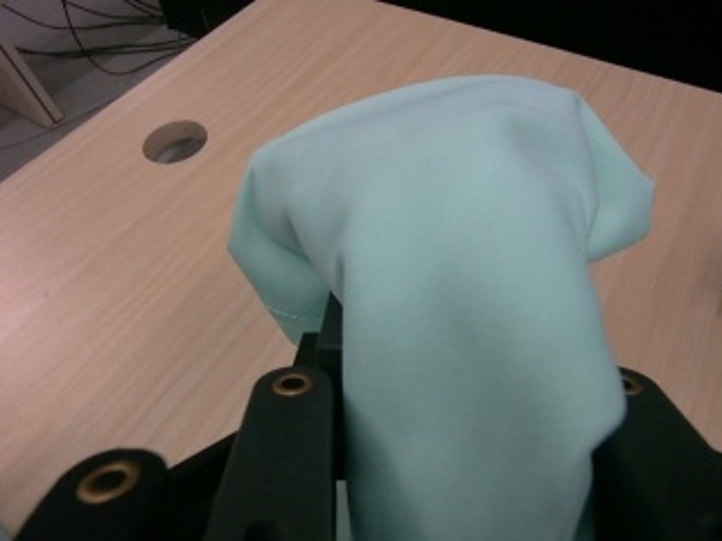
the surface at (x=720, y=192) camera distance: 31.2 centimetres
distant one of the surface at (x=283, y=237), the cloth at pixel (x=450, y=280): the surface at (x=283, y=237)
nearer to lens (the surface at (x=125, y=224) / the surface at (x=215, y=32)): the surface at (x=125, y=224)
